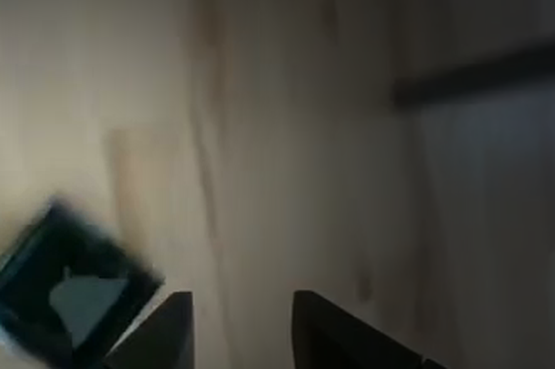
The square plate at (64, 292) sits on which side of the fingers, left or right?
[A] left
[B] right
[A]
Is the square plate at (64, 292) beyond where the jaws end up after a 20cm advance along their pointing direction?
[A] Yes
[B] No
[B]
